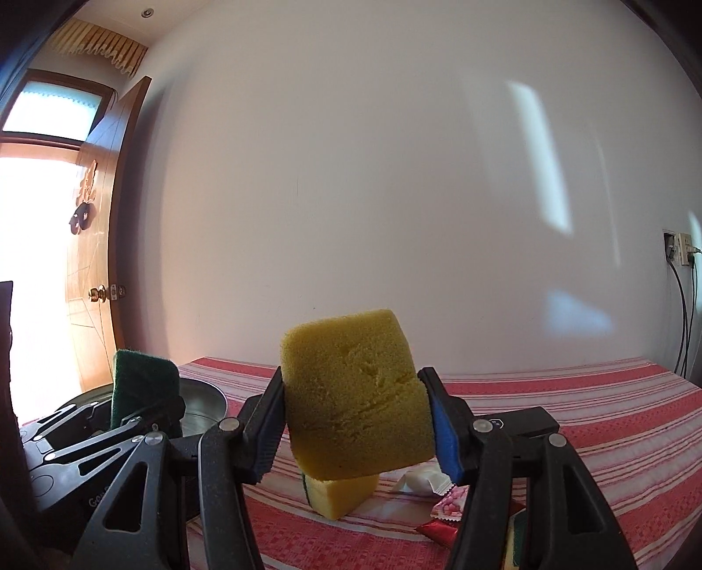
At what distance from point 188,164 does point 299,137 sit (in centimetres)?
41.1

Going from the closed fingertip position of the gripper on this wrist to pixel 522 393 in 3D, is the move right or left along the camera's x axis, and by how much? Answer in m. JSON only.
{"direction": "right", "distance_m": 0.280}

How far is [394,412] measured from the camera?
9.2 cm

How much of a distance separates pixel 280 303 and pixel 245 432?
53.9 cm

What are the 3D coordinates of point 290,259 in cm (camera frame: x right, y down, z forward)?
(-13.7, -9.2, 57.5)

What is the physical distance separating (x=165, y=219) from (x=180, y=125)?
0.359 m

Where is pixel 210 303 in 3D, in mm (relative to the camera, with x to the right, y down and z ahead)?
(-385, 5, 660)

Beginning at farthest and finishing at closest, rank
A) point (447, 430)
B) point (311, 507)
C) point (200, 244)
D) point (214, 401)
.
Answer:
1. point (200, 244)
2. point (214, 401)
3. point (311, 507)
4. point (447, 430)

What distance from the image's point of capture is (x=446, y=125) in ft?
1.455

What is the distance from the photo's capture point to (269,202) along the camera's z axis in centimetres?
57.6

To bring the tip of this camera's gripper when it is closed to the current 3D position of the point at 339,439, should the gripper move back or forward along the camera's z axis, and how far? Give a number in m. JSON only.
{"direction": "back", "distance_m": 0.039}

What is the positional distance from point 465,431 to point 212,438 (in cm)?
7.6

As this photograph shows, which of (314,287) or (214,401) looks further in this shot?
(314,287)

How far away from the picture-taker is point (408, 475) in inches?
7.79

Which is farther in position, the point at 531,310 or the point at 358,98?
the point at 358,98

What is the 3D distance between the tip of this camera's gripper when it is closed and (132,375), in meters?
0.148

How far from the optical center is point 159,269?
2.372 feet

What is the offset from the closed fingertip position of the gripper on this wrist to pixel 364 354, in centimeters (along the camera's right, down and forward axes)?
(0.3, -1.6, -2.6)

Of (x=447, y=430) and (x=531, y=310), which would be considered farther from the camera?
(x=531, y=310)

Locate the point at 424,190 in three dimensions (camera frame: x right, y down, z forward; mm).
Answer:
(137, -212, 476)

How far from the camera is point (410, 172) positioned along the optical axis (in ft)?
1.572

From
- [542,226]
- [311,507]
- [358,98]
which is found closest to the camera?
[311,507]

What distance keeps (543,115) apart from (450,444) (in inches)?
26.06

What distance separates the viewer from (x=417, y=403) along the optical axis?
0.093 metres

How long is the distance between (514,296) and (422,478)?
0.396m

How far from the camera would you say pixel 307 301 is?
57.3 cm

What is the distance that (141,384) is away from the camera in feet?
0.431
